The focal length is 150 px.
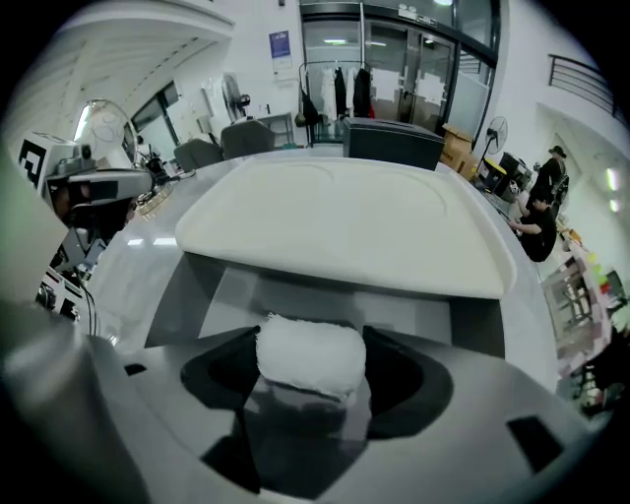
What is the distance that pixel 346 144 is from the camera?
27.5 centimetres

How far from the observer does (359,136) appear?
0.222m

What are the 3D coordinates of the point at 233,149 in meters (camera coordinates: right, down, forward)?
(-0.628, -0.834, 0.929)

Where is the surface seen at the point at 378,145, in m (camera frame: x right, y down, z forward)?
(0.122, -0.210, 0.231)

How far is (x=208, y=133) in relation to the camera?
92.7 cm

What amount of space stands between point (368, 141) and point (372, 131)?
0.065ft

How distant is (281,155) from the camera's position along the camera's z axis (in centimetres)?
37.7

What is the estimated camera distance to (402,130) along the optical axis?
20.2cm

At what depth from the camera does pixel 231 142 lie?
0.875 metres

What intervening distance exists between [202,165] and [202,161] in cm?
3.5

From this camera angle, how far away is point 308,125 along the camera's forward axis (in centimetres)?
196.9

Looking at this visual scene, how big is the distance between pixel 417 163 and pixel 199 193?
0.504m

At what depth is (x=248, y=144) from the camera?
3.048 ft

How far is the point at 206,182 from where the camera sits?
33.2 centimetres

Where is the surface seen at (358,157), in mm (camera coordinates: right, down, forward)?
(88, -196, 256)
